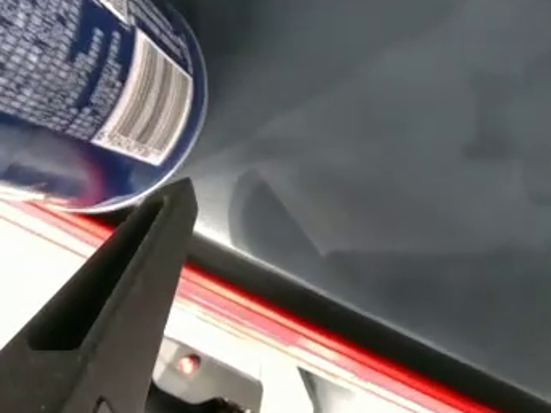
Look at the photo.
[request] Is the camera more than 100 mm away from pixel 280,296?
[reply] Yes.
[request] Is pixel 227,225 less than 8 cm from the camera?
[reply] No.
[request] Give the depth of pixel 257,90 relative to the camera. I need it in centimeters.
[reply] 15.1 cm.
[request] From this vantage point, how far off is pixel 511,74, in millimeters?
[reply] 139 mm.
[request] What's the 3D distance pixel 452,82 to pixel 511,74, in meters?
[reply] 0.017 m.
